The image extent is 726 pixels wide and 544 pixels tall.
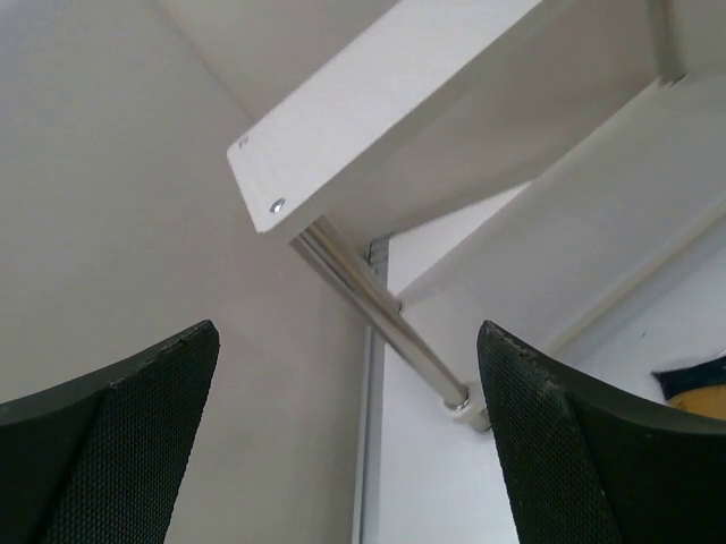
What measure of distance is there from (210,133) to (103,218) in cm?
22.3

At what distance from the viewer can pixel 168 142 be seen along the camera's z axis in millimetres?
503

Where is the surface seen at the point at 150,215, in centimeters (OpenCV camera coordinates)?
(-21.4, -6.1, 44.5)

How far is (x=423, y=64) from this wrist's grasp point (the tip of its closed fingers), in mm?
210

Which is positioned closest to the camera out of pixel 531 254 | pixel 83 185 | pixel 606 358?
pixel 83 185

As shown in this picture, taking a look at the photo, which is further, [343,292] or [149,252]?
[149,252]

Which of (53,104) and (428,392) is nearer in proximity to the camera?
(53,104)

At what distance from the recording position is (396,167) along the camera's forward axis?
2.370 ft

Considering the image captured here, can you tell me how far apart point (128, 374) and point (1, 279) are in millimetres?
296

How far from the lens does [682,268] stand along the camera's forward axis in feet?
1.559

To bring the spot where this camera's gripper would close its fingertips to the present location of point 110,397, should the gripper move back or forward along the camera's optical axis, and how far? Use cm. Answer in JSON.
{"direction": "back", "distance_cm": 6.4}

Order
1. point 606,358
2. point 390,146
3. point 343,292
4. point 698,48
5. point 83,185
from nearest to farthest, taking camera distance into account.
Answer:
point 390,146 → point 343,292 → point 83,185 → point 606,358 → point 698,48

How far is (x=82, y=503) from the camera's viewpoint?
0.077 m

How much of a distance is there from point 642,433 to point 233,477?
0.435 m

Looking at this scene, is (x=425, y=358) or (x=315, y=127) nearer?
(x=315, y=127)

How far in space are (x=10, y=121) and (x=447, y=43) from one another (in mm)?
345

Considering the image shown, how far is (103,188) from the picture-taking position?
40.9cm

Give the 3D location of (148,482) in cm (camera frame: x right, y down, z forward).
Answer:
(-4.9, 4.7, 10.0)

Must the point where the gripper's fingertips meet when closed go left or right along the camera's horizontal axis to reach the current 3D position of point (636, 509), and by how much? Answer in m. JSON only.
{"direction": "right", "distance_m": 0.045}

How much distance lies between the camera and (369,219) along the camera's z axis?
80.5 cm

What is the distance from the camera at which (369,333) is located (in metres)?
0.698

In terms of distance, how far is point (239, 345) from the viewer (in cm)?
49.2

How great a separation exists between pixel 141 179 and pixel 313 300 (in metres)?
0.285

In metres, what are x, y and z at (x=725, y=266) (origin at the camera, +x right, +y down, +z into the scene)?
(0.372, -0.010, 0.452)

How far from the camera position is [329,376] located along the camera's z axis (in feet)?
2.024

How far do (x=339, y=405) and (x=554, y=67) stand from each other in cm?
54.1

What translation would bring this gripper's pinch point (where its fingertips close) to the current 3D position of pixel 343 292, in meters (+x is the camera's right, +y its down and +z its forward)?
(-0.008, -0.005, 0.173)
